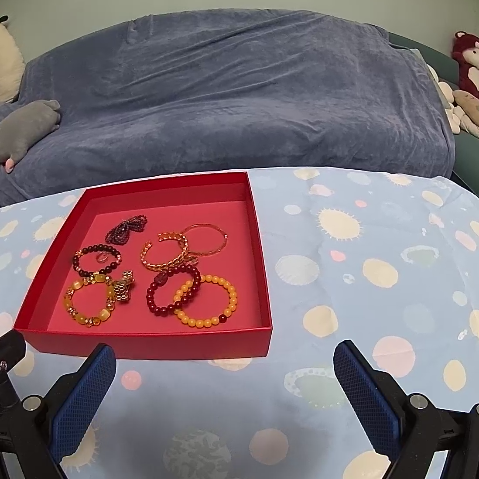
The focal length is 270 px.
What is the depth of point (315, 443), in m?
0.170
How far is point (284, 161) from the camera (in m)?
0.815
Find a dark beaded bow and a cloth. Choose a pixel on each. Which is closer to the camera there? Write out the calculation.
Dark beaded bow: at (118, 236), depth ~ 33.8 cm
Cloth: at (200, 90), depth ~ 96.0 cm
Depths: 33.8 < 96.0
Answer: dark beaded bow
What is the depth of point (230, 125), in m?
0.778
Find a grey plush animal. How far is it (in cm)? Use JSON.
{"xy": [8, 141], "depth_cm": 74.7}
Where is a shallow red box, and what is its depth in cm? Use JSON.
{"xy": [219, 198], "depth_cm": 37.7}
